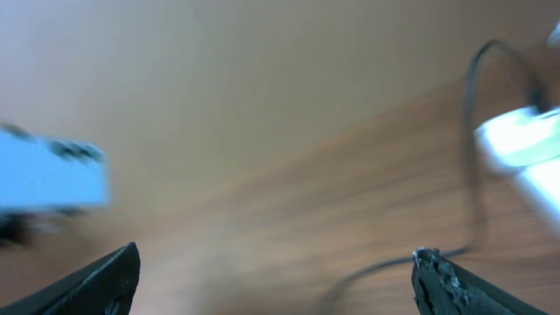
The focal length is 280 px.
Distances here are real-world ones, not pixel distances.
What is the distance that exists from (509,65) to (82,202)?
671 mm

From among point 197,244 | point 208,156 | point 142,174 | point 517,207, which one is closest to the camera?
point 517,207

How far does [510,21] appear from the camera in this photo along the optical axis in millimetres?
488

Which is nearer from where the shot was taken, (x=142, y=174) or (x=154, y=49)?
(x=154, y=49)

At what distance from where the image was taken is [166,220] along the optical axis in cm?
74.7

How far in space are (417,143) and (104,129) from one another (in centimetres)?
72.9

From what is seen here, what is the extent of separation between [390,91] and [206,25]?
396 mm

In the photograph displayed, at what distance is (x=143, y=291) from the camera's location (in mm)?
505

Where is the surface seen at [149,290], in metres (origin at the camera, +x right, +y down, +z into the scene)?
(-0.227, 0.238, 0.499)

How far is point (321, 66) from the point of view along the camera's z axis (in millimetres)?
572

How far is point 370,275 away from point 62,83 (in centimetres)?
78.9

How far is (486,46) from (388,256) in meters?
0.455

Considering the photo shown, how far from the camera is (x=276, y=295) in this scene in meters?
0.340

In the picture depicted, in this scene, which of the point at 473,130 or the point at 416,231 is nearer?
the point at 416,231

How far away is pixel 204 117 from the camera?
0.670m

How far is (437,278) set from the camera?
81 millimetres

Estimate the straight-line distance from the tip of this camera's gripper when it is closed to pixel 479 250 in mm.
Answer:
253

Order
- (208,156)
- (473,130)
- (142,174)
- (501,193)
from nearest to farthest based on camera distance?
(501,193), (473,130), (208,156), (142,174)

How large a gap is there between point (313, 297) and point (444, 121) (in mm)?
346

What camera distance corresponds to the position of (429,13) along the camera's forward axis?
19.68 inches

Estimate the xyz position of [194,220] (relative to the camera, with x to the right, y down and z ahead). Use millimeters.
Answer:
(-190, 146, 651)

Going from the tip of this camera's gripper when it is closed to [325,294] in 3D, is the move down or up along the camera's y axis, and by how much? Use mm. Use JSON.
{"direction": "down", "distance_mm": 114}

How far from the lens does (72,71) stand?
662 mm

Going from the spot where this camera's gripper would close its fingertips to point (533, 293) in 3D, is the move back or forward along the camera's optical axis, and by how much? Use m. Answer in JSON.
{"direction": "forward", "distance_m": 0.117}

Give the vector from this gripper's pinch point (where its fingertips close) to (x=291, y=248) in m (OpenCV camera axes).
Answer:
(0.020, 0.093, 0.301)

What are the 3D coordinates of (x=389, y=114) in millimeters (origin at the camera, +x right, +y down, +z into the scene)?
(228, -86, 574)

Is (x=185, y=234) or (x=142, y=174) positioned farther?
(x=142, y=174)
